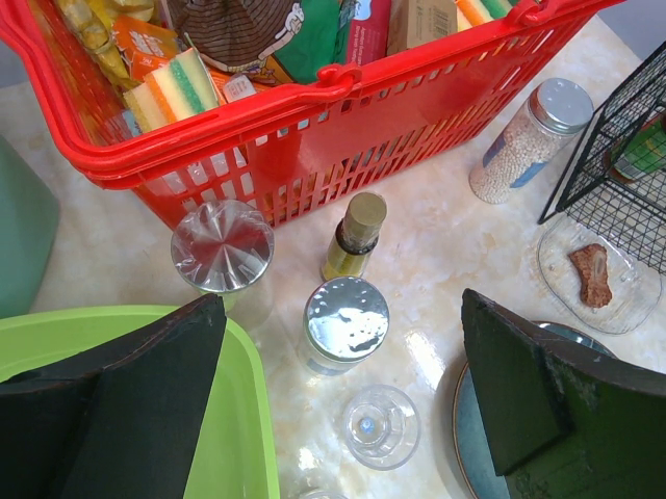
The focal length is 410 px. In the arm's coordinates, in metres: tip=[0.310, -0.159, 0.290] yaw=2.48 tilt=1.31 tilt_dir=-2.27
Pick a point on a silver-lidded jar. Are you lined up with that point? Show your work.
Silver-lidded jar: at (346, 316)
Spot straight below the gripper: (308, 386)
Offset right in the image: about 0.017 m
Offset up in the image: about 0.029 m
Image right, in the arm's axes = (cos(yaw), sin(yaw)) = (cos(2.48), sin(2.48)) = (-0.789, 0.614)
Image up, in the arm's axes = (-sin(yaw), cos(yaw)) = (-0.614, -0.789)
Move = offset right * image right + offset up * image up = 0.017 * (-0.789, 0.614) + 0.029 * (-0.614, -0.789) = (-0.031, -0.012) m
New position = tip + move = (0.310, -0.159) + (-0.031, -0.012) = (0.279, -0.171) m
Length of the move = sqrt((-0.031)^2 + (-0.012)^2) = 0.033 m
Lined up (within 0.02 m)? 0.033 >= 0.02, so no
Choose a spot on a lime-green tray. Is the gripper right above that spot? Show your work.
Lime-green tray: at (234, 467)
Spot straight below the gripper: (308, 386)
Offset right in the image: about -0.064 m
Offset up in the image: about -0.070 m
Image right, in the arm's axes = (cos(yaw), sin(yaw)) = (cos(2.48), sin(2.48)) = (-0.789, 0.614)
Image up, in the arm's axes = (-sin(yaw), cos(yaw)) = (-0.614, -0.789)
Move = offset right * image right + offset up * image up = -0.064 * (-0.789, 0.614) + (-0.070) * (-0.614, -0.789) = (0.093, 0.016) m
New position = tip + move = (0.310, -0.159) + (0.093, 0.016) = (0.403, -0.143) m
Length of the move = sqrt(0.093^2 + 0.016^2) = 0.094 m
Lined up (within 0.02 m)? 0.094 >= 0.02, so no
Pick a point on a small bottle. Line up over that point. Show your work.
Small bottle: at (357, 233)
Spot straight below the gripper: (308, 386)
Offset right in the image: about 0.027 m
Offset up in the image: about 0.097 m
Image right, in the arm's axes = (cos(yaw), sin(yaw)) = (cos(2.48), sin(2.48)) = (-0.789, 0.614)
Image up, in the arm's axes = (-sin(yaw), cos(yaw)) = (-0.614, -0.789)
Move = offset right * image right + offset up * image up = 0.027 * (-0.789, 0.614) + 0.097 * (-0.614, -0.789) = (-0.081, -0.060) m
New position = tip + move = (0.310, -0.159) + (-0.081, -0.060) = (0.229, -0.219) m
Length of the move = sqrt((-0.081)^2 + (-0.060)^2) = 0.101 m
Lined up already (within 0.02 m)? 0.101 >= 0.02, so no
